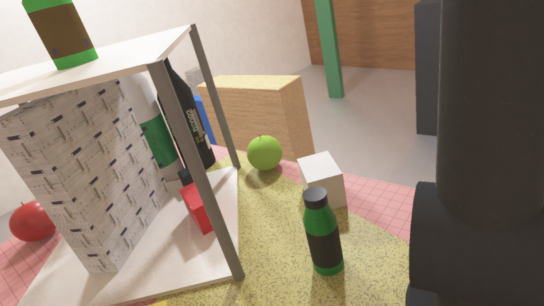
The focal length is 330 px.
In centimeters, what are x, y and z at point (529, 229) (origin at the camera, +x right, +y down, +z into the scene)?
(18.7, 5.6, 24.0)

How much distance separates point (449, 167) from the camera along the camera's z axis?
0.850 feet

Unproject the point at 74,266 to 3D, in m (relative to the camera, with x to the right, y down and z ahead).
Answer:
(-0.342, 0.197, 0.570)

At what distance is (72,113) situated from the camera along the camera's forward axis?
0.482m

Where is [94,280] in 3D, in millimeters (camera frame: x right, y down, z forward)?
(-285, 204, 530)

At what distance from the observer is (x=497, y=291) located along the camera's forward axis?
24.8 centimetres

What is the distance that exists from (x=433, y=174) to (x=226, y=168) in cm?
173.4

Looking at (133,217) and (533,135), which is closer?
(533,135)

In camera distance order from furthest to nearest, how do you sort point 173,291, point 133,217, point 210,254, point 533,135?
1. point 133,217
2. point 210,254
3. point 173,291
4. point 533,135

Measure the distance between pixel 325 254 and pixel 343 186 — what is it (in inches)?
5.80

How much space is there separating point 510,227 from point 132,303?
1.567ft

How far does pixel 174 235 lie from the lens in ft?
1.914

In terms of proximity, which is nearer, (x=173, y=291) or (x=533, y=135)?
(x=533, y=135)

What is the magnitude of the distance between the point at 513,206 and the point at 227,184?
52.4cm

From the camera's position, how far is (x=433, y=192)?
28.8 centimetres

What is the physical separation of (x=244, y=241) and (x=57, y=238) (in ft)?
1.366

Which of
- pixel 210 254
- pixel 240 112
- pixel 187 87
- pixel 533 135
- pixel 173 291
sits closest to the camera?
pixel 533 135

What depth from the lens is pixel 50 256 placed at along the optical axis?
0.612m

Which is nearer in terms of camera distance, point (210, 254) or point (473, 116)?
point (473, 116)

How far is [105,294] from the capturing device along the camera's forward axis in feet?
1.634

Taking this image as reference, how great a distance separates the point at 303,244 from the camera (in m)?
0.505

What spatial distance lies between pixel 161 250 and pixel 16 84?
0.317 m

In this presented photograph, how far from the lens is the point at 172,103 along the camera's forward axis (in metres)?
0.342
